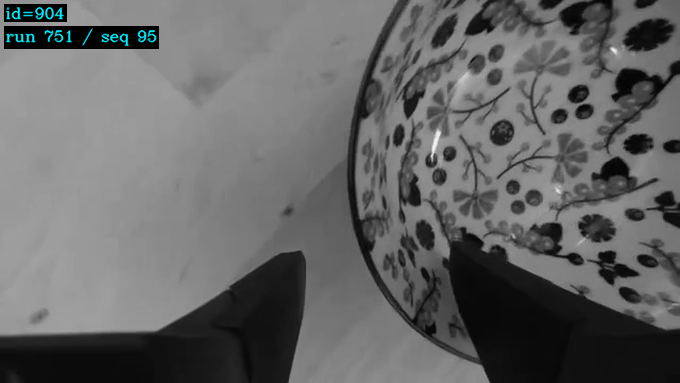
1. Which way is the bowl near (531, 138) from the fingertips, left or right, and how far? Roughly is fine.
6 centimetres right
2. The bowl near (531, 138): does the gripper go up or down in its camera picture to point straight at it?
up
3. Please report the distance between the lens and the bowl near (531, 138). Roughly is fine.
roughly 12 centimetres
